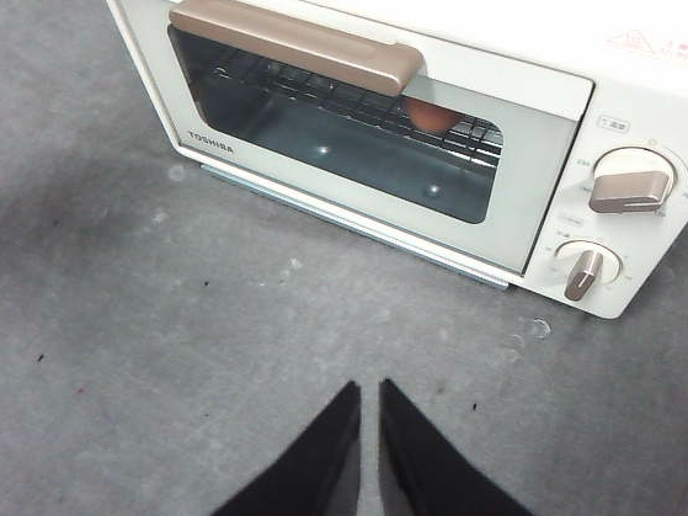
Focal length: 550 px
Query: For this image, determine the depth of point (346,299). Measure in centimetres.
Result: 40.8 cm
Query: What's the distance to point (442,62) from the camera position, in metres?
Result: 0.267 m
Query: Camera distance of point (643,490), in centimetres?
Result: 32.3 cm
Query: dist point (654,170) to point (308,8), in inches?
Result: 7.2 in
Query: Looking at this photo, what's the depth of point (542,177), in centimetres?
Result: 29.6 cm
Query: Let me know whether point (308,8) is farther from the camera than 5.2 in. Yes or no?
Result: yes
